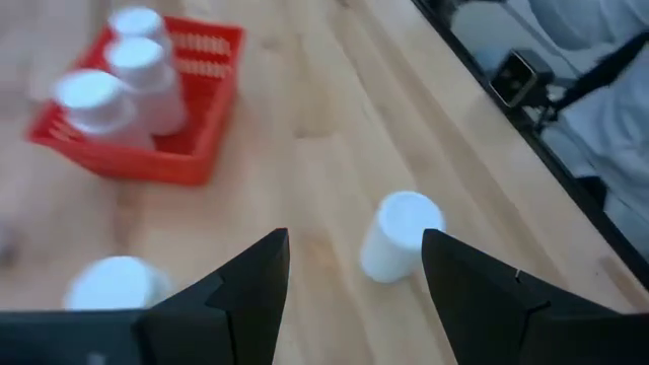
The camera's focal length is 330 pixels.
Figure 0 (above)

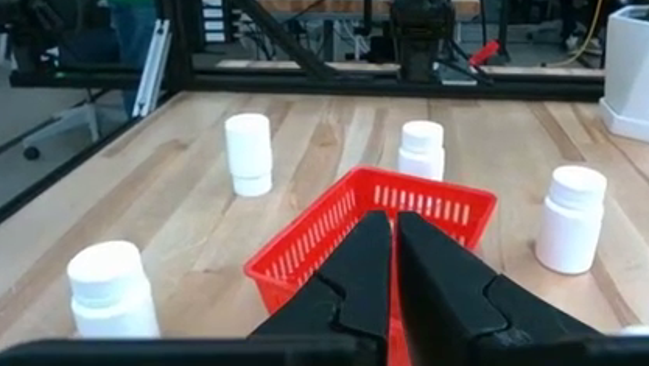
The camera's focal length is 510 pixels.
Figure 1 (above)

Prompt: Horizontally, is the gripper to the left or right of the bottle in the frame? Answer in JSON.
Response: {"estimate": "right"}

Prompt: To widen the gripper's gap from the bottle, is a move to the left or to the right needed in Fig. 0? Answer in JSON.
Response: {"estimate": "right"}

